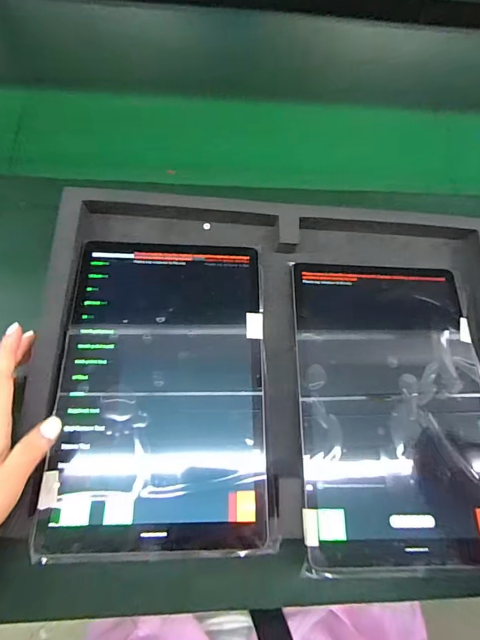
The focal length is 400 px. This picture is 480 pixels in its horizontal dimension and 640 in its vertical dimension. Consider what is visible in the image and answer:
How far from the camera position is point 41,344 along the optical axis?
0.335m

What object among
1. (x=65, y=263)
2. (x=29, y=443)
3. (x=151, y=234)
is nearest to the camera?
(x=29, y=443)

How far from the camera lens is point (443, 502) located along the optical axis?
0.328 m

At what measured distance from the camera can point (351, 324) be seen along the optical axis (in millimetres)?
378

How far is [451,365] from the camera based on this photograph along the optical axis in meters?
0.370

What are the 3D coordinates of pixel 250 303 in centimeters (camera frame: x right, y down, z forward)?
(1.0, -1.6, 37.1)

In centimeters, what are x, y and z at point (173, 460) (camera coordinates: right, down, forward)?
(-5.2, 10.8, 32.2)

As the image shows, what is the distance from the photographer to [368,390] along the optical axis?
355 mm

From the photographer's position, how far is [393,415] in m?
0.349

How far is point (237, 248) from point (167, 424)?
17.4 cm

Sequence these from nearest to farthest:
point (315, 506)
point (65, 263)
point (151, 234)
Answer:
point (315, 506) → point (65, 263) → point (151, 234)

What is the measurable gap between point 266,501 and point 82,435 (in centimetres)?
15.0

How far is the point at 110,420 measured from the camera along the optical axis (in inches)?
12.80

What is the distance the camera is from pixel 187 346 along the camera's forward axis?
354mm

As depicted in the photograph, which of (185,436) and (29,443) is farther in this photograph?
(185,436)

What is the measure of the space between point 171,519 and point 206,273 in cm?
20.4

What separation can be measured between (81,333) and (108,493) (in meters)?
0.128

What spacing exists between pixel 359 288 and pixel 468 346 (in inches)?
4.38

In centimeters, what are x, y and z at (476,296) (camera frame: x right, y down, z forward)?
(23.5, -2.4, 39.7)

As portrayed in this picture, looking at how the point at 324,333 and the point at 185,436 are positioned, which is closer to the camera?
the point at 185,436

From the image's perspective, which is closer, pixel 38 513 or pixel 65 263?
pixel 38 513

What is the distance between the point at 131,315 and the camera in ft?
1.166

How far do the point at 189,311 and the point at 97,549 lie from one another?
0.627 feet
